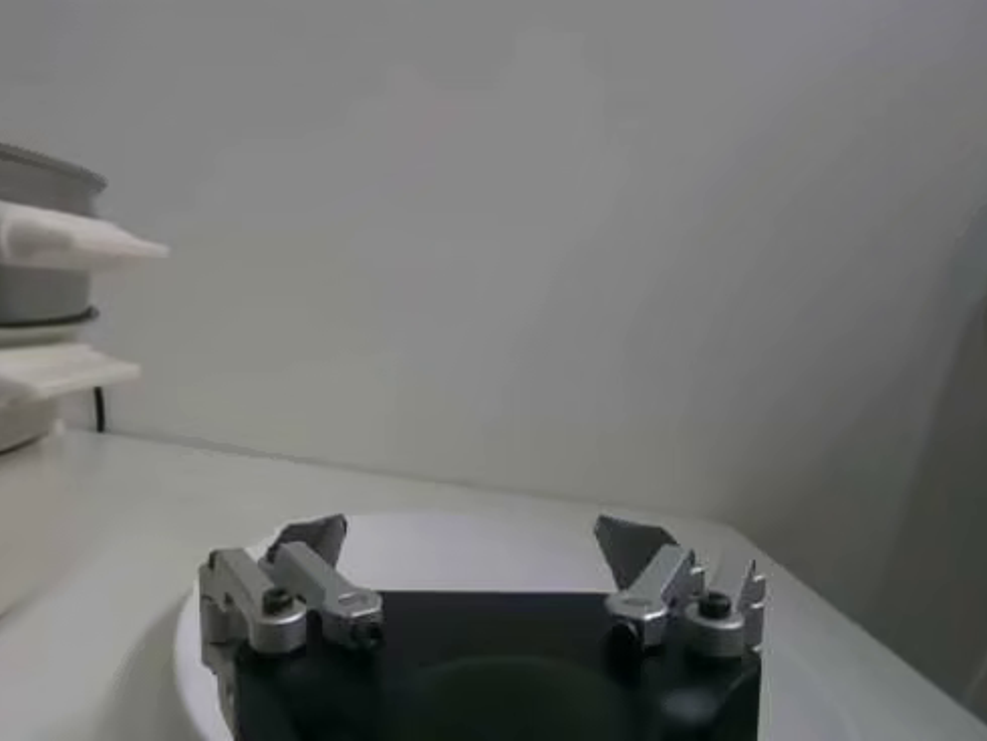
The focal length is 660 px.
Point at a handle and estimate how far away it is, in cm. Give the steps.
Location: (17, 234)
Endpoints: (55, 268), (65, 215)
Span in the image = √((65 − 55)² + (268 − 215)²) = 54 px
Real span ≈ 2.2 cm
Distance = focal length × real span ÷ span in the image = 660 × 2.2 ÷ 54 = 26.9 cm
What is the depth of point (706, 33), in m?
0.604
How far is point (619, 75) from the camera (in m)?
0.609
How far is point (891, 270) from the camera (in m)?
0.652
